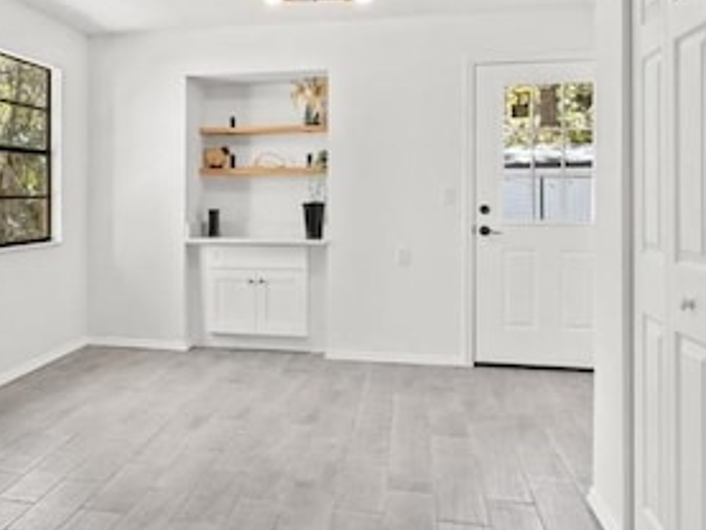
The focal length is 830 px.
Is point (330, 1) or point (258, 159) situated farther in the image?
point (258, 159)

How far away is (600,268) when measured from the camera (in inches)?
128

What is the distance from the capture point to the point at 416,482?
3.63 m

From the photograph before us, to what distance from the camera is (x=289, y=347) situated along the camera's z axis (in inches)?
249

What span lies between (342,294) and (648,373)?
3465 mm

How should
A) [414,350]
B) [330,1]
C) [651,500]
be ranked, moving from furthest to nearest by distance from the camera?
[414,350] → [330,1] → [651,500]

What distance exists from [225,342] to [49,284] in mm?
1448

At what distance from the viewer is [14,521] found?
115 inches

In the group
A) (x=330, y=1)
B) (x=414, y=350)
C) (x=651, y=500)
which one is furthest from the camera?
(x=414, y=350)

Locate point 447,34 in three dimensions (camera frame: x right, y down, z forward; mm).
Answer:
(625, -1605, 5904)

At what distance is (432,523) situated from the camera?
3202mm

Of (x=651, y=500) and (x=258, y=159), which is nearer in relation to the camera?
(x=651, y=500)

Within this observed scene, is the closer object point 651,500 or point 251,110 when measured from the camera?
point 651,500

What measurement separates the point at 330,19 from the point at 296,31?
27cm

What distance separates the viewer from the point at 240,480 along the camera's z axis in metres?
3.52

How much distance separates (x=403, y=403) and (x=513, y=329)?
4.55 ft

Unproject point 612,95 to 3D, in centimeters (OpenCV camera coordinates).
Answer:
(85, -58, 302)

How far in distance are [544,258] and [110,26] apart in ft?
11.3

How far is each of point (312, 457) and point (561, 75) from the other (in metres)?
3.33

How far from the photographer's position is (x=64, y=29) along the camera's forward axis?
5689 millimetres

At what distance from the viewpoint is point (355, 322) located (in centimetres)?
613

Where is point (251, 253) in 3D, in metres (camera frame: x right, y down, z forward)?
(-0.78, -0.09, 6.25)

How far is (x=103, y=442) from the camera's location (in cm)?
391
